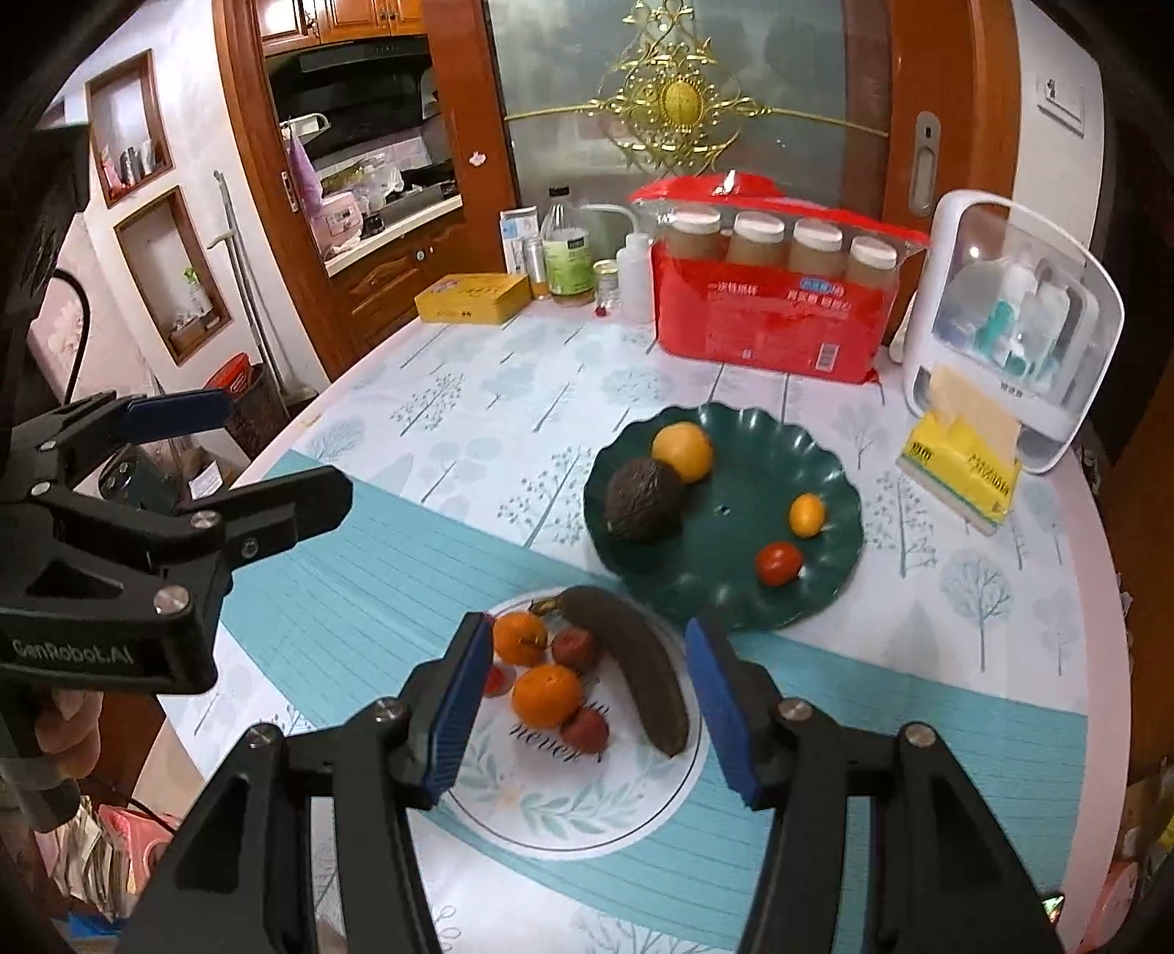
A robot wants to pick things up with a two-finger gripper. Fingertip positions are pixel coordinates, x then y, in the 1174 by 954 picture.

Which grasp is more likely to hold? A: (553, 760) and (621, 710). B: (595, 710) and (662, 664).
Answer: A

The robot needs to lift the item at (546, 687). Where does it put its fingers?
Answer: [[511, 684], [623, 745]]

